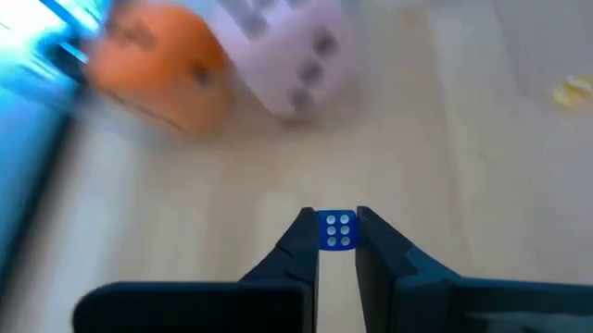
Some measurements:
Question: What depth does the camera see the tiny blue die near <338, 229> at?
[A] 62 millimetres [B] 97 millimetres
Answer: [B] 97 millimetres

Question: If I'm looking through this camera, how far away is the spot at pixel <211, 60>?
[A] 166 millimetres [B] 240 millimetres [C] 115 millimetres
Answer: [B] 240 millimetres

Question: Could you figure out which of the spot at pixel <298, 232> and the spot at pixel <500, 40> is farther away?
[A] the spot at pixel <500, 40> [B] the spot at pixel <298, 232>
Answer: [A] the spot at pixel <500, 40>

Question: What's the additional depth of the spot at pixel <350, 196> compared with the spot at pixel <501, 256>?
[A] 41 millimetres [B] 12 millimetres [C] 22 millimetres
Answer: [A] 41 millimetres

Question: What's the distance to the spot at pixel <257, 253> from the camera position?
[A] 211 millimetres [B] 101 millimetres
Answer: [A] 211 millimetres

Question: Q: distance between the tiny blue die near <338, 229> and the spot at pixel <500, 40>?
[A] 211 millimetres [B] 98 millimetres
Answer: [A] 211 millimetres

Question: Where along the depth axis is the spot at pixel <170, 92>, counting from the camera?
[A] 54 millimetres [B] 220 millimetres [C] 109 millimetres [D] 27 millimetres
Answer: [B] 220 millimetres

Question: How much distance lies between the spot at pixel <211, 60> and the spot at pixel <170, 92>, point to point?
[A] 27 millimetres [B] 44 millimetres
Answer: [B] 44 millimetres

